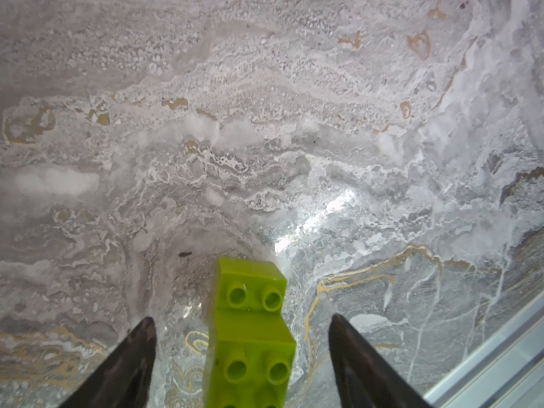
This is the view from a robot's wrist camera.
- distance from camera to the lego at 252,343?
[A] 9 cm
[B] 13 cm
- A
